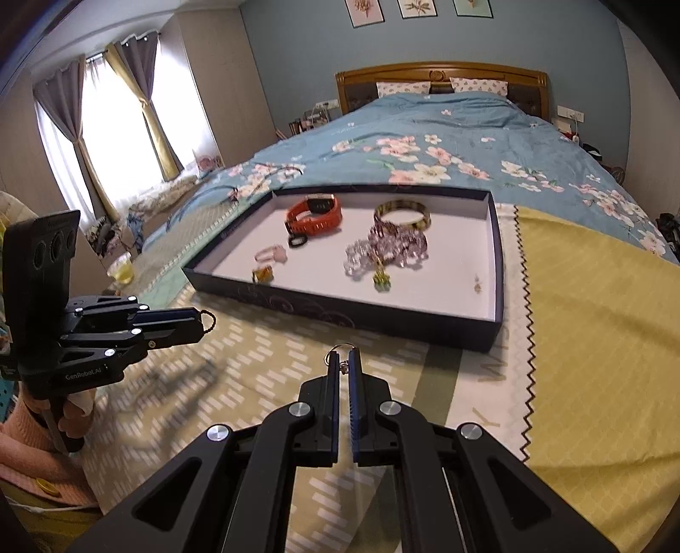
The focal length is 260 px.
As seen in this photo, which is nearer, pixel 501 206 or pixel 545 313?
pixel 545 313

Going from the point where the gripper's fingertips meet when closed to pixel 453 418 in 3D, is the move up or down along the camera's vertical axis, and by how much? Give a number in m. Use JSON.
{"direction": "down", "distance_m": 0.033}

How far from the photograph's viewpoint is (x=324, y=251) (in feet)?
0.864

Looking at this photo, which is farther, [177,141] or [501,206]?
[177,141]

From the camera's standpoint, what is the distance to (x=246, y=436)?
0.236 ft

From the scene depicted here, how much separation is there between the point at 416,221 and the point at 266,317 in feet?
0.566

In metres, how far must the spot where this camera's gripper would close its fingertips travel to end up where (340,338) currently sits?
0.056

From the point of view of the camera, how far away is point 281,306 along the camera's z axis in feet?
0.679

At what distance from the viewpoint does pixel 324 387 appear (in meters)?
0.093

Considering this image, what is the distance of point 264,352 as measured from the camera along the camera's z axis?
189 millimetres

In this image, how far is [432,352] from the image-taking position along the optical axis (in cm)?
16.0

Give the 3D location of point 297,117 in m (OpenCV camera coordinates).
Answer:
(-0.476, -1.904, 2.310)

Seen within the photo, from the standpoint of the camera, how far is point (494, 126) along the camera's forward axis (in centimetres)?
106.4

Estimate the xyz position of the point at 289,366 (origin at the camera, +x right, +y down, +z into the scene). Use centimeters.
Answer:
(-3.7, 5.0, 17.5)

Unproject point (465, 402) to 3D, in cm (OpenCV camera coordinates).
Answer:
(7.2, 6.3, 13.0)

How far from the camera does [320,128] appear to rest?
1353mm

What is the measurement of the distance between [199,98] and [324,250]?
256.8cm

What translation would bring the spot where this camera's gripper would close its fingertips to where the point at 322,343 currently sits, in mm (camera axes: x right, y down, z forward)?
(-15, -2, 55)

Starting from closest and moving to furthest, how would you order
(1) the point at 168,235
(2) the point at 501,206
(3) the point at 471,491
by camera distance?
1. (3) the point at 471,491
2. (2) the point at 501,206
3. (1) the point at 168,235

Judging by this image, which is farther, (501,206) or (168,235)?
(168,235)

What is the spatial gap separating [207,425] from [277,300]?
11.1 centimetres

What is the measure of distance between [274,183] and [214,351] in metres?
0.766

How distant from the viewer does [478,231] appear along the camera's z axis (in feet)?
0.784

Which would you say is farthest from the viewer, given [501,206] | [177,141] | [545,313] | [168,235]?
[177,141]

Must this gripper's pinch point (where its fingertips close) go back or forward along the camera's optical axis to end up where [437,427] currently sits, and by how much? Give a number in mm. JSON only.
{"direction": "back", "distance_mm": 56}

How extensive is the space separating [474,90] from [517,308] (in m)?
1.967

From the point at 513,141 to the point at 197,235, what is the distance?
115.0 centimetres
